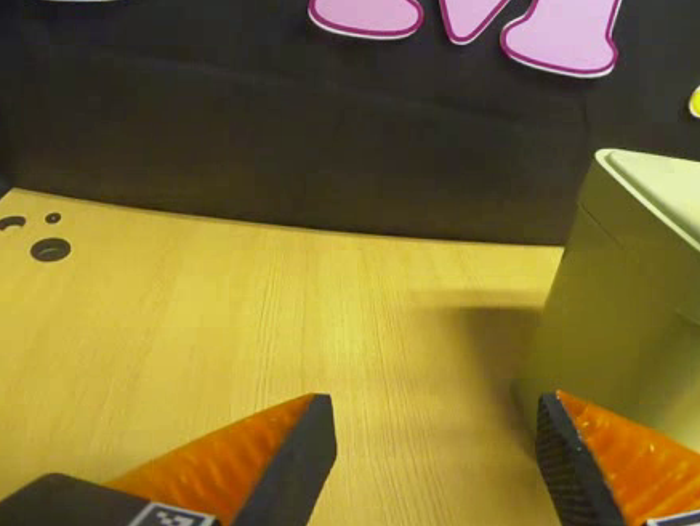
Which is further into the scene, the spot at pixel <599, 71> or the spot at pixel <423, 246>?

the spot at pixel <423, 246>

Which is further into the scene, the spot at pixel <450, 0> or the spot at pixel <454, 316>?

the spot at pixel <454, 316>

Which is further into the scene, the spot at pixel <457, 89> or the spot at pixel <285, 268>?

the spot at pixel <285, 268>

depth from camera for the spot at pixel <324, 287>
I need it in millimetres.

about 594 millimeters

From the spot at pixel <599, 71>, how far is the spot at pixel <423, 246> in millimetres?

about 348 millimeters

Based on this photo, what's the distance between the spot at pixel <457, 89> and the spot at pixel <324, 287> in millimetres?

about 298 millimeters

